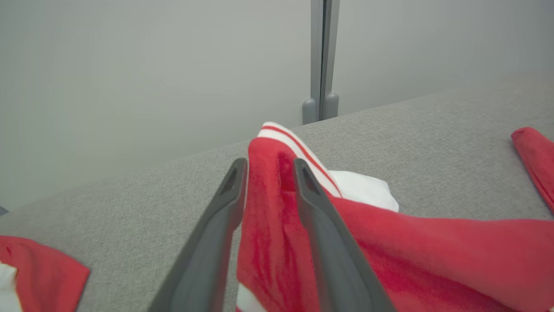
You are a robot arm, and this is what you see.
How far does the camera sit from the spot at 61,83 in cm?

40.9 centimetres

How far does the camera sit from the spot at 346,137 in cm?

27.8 centimetres

How far does the camera sit from the spot at 356,264 in cm?

6.0 centimetres

How far does the camera sit from the spot at 468,134 in cm?

24.9 centimetres

How far does the camera sit from the spot at 389,78 in cm?

58.9 centimetres

How far does the camera sit from the spot at 371,165 in cm?

23.0 centimetres

distance camera the spot at 312,37
[cm]

47.0 centimetres

How far is the spot at 312,37 away from the spot at 468,134 in cm?

35.7 centimetres

